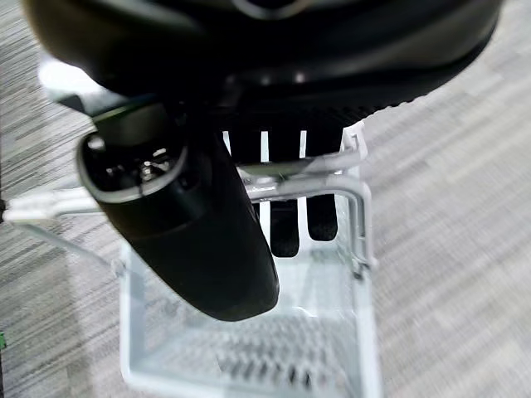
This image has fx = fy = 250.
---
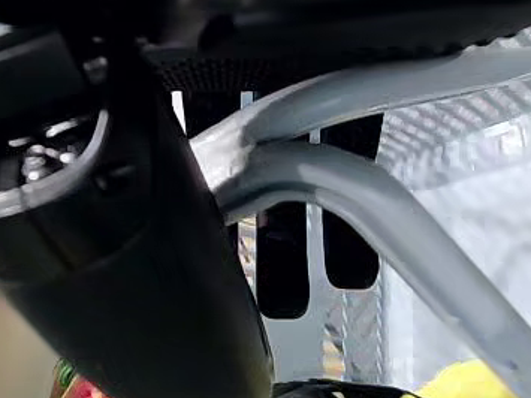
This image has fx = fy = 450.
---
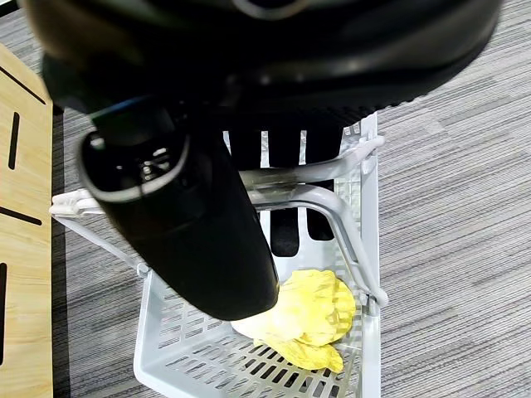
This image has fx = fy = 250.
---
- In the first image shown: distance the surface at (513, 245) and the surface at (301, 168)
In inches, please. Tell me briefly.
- Best guess: 29.8 inches.
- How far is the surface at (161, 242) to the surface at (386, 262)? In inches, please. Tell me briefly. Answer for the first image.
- Just about 25.8 inches.
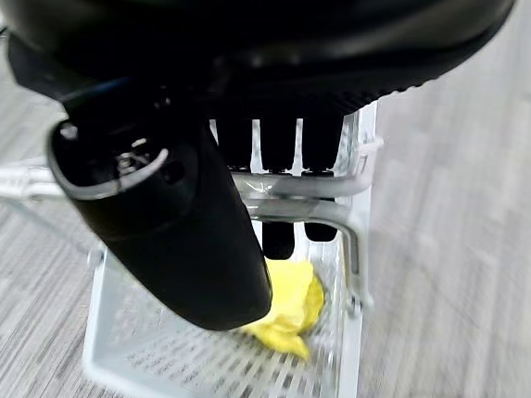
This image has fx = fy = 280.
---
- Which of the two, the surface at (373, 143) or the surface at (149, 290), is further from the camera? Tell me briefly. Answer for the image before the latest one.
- The surface at (149, 290), by depth.
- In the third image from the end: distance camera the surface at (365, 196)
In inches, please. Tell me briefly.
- Approximately 2.8 inches.
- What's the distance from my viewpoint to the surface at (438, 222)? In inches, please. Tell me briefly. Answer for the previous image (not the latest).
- Depth: 24.0 inches.
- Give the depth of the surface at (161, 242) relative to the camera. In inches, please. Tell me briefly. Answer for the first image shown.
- That's 2.5 inches.
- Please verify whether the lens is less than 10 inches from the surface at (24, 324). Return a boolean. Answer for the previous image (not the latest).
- False
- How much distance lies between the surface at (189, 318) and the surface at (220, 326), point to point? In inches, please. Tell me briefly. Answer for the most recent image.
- I'd say 0.4 inches.
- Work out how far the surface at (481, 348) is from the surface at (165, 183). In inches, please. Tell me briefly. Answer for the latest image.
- Looks like 27.5 inches.
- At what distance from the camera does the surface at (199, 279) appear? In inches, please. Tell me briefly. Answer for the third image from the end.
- Approximately 2.5 inches.
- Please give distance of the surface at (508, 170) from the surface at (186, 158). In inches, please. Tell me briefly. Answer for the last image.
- 34.2 inches
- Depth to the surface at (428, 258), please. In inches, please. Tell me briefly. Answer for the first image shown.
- Close to 23.8 inches.
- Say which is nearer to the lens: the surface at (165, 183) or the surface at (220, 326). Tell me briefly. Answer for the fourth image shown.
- It looks like the surface at (165, 183) is nearer.
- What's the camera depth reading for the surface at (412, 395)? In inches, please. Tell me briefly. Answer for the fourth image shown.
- Its depth is about 19.7 inches.
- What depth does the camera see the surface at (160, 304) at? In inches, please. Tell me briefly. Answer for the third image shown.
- That's 12.1 inches.
